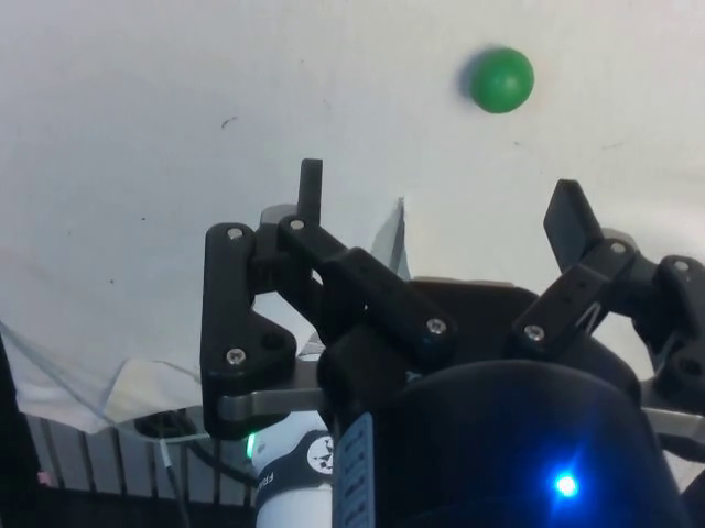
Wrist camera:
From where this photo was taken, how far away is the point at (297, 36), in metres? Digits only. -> 0.473
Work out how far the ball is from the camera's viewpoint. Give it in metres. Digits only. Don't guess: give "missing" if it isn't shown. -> 0.451
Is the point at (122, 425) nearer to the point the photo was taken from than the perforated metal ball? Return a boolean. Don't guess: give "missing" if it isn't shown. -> missing
